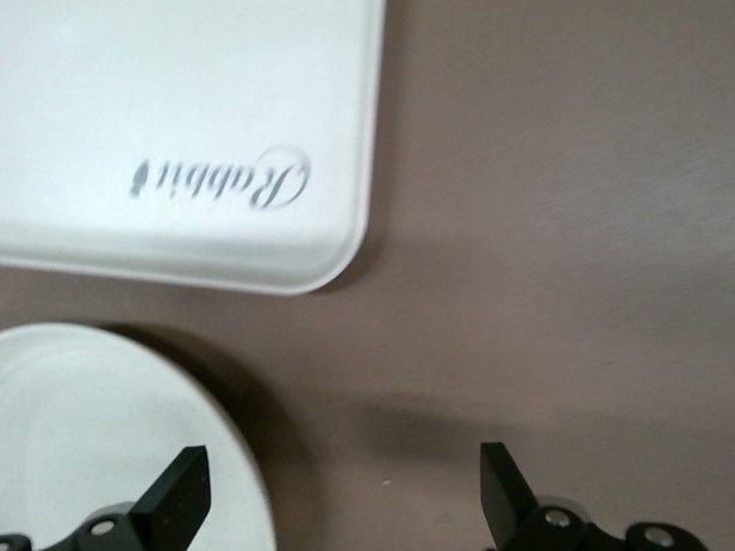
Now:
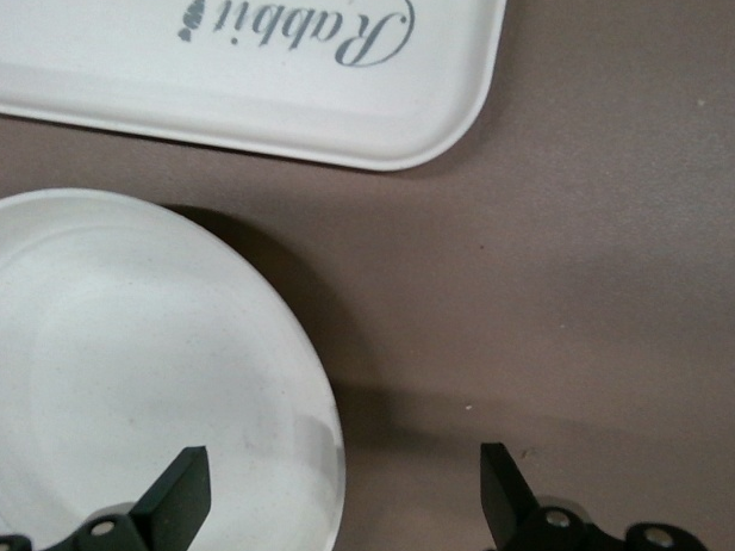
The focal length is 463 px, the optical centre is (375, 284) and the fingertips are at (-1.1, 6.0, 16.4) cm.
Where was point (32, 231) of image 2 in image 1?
[15, 358]
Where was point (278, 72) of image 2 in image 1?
[206, 217]
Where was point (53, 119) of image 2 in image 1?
[31, 268]
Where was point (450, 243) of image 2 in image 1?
[357, 343]
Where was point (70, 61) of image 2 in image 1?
[49, 217]
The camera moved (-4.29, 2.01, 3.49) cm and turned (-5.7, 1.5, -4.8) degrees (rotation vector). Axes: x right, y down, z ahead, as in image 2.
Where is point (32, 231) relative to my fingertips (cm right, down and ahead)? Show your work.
In image 1: (15, 358)
Lens distortion: small
Without the rotation = (15, 358) rotated by (5.7, -1.5, 4.8) degrees = (-5, 281)
Disparity in y = 281 - 231 = 50 px
Pixels from centre = 281 - 284 = -3 px
Depth = (focal length · move down - pixels from centre · move ahead) / disparity = (463 · 2.01 - (-3) · 3.49) / 50 = (930.63 - (-10.47)) / 50 = 941.1 / 50 = 18.8 cm
Right of the camera ≈ -14.1 cm
Down from the camera ≈ -2.2 cm
From the fingertips = (right, down, depth) - fingertips = (-14.1, -2.2, 18.8) - (-1.1, 6.0, 16.4) = (-13.0, -8.2, 2.4) cm
Between the fingers? no
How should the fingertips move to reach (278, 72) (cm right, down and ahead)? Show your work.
In image 1: (206, 217)
Lens distortion: small
Without the rotation = (206, 217) rotated by (5.7, -1.5, 4.8) degrees = (197, 153)
Disparity in x = 197 - 278 = -81 px
Pixels from centre = 197 - 375 = -178 px
Depth = (focal length · move right - pixels from centre · move ahead) / disparity = (463 · (-4.29) - (-178) · 3.49) / (-81) = (-1986.27 - (-621.22)) / (-81) = -1365.05 / (-81) = 16.9 cm
Right of the camera = (x - centre x) · depth / focal length = (278 - 375) · 16.9 / 463 = -3.5 cm
Down from the camera = (y - centre y) · depth / focal length = (72 - 284) · 16.9 / 463 = -7.7 cm
From the fingertips = (right, down, depth) - fingertips = (-3.5, -7.7, 16.9) - (-1.1, 6.0, 16.4) = (-2.4, -13.7, 0.5) cm
Between the fingers? no
